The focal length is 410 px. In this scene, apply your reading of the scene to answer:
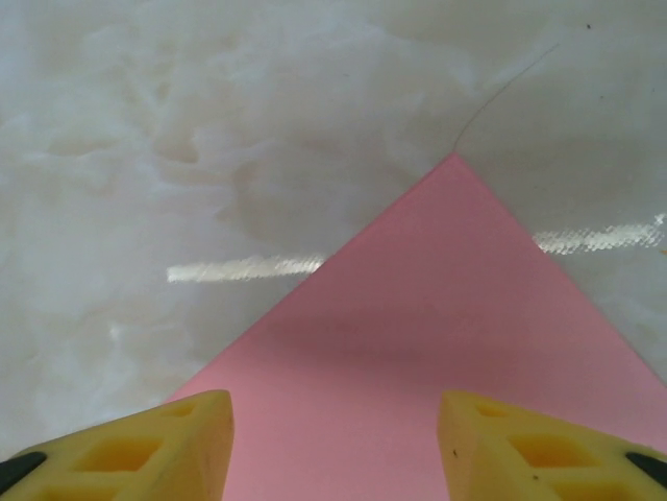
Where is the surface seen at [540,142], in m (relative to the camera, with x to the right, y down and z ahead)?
(0.052, -0.029, 0.103)

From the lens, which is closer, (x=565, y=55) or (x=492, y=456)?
(x=492, y=456)

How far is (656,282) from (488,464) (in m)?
0.072

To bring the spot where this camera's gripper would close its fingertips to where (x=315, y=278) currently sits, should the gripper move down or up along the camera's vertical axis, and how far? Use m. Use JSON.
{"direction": "up", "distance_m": 0.029}

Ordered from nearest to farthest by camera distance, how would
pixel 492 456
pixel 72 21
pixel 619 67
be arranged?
pixel 492 456, pixel 619 67, pixel 72 21

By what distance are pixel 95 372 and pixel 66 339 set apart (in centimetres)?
1.4

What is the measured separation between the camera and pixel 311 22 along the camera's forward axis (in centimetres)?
11.0

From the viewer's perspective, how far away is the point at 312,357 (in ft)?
0.384

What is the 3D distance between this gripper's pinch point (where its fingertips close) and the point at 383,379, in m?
0.025

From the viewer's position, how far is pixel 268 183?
115mm

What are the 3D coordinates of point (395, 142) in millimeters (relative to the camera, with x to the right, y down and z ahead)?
(16, -30, 109)

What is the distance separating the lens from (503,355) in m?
0.108

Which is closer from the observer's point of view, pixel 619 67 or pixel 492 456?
pixel 492 456

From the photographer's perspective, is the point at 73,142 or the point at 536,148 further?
the point at 73,142

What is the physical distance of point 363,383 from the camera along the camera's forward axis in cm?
11.5

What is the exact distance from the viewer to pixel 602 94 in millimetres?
100

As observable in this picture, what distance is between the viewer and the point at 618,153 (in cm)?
10.1

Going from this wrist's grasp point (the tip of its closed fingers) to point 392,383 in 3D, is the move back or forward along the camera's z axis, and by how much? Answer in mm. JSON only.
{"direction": "forward", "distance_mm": 21}

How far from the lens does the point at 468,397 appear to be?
8.4 centimetres

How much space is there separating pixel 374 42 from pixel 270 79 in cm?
3.0

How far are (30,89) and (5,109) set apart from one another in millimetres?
11

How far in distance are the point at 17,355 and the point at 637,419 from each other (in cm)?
18.5

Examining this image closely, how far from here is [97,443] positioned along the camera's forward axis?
68mm

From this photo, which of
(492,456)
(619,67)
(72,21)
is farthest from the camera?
(72,21)

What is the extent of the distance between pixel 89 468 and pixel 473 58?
12.0 centimetres

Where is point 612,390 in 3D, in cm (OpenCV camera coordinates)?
(7.2, 3.5, 10.5)

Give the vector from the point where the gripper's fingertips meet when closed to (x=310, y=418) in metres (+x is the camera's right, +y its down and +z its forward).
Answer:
(-0.008, 0.012, 0.025)
